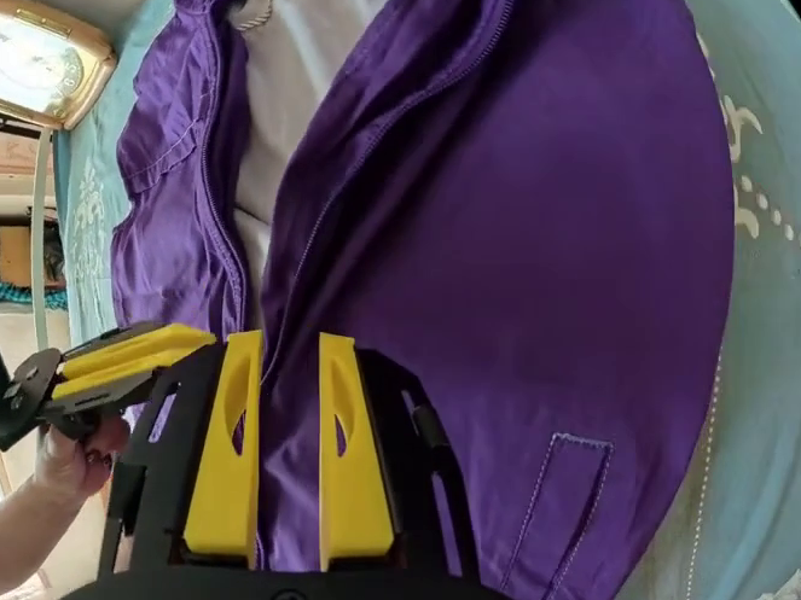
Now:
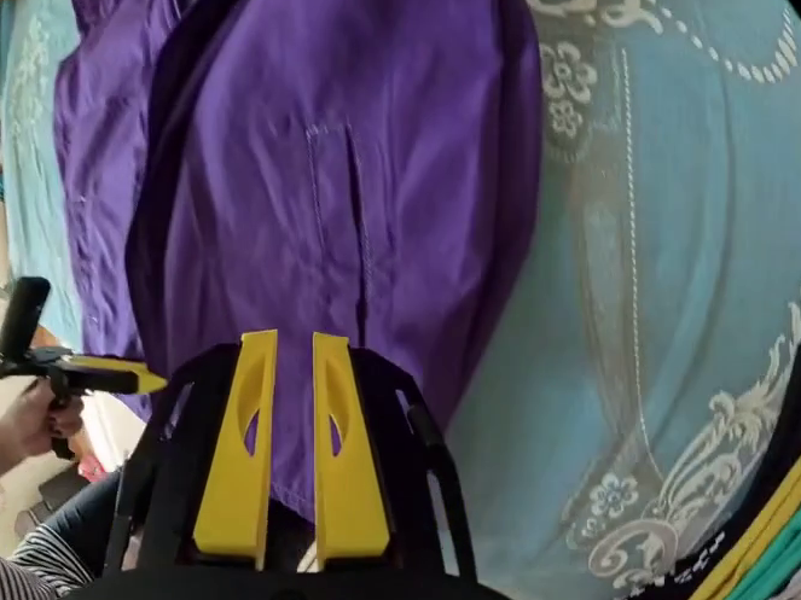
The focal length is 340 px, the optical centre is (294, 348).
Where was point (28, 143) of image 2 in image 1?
[90, 292]
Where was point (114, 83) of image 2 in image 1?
[168, 276]
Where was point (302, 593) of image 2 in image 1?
on the gripper
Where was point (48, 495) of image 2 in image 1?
hidden
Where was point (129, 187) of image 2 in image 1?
hidden
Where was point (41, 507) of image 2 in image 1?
out of view
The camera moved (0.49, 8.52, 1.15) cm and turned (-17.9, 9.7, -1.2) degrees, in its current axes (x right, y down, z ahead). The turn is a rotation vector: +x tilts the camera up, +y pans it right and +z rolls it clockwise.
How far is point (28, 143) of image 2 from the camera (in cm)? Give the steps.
Match in image 1: (90, 292)
Lens distortion: too large to triangulate
Depth by eye ≈ 41.1 cm
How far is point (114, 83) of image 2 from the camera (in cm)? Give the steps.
Match in image 1: (168, 276)
Lens distortion: too large to triangulate
Depth by eye ≈ 22.9 cm
